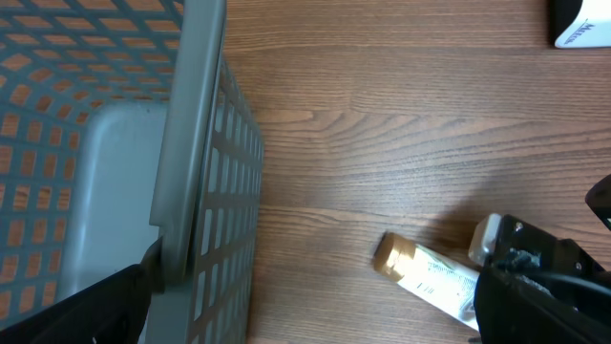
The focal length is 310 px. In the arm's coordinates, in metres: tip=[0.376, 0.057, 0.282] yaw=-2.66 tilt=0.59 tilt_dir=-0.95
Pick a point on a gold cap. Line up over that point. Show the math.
Gold cap: at (393, 256)
Going straight down, the gripper lands at: (327, 230)
Gap right in the image ≈ 0.070 m
Gap up in the image ≈ -0.024 m
Image right, in the arm's axes = (cos(yaw), sin(yaw)) = (cos(-2.66), sin(-2.66)) = (-0.886, -0.463)
Image up, in the arm's axes = (-sin(yaw), cos(yaw)) = (0.463, -0.886)
Move = gap right × image right + gap up × image up = 0.070 × (-0.886, -0.463) + (-0.024) × (0.463, -0.886) = (-0.073, -0.011) m
New position = tip + move = (0.376, 0.057) + (-0.073, -0.011) = (0.303, 0.046) m
Distance to move = √((-0.073)² + (-0.011)²) = 0.074 m
Lined up to begin with (within 0.02 m)? 0.074 ≥ 0.02, so no
